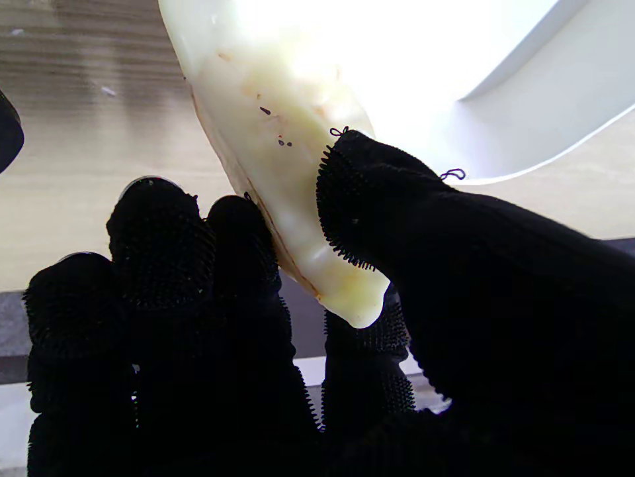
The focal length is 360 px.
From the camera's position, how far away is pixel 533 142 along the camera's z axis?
182 millimetres

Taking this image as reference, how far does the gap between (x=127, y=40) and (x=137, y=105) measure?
3.4cm

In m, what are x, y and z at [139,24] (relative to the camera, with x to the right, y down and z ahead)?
(-0.067, -0.080, 0.130)

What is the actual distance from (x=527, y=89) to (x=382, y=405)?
0.163 m

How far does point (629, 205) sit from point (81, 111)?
554 mm

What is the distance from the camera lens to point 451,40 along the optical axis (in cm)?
16.6

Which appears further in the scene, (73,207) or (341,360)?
(73,207)

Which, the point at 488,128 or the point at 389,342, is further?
the point at 488,128

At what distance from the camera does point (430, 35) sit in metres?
0.161

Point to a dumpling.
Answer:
(287, 179)

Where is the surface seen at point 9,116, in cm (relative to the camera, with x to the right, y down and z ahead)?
(-10.3, -4.1, 11.2)

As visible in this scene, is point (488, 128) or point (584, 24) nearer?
point (584, 24)

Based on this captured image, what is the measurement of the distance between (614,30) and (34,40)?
0.225m

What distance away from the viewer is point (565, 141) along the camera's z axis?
0.173m

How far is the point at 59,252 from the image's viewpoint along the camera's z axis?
270mm

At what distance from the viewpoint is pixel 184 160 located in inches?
8.08

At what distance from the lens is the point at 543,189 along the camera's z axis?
35.4 centimetres

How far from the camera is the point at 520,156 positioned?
0.185m
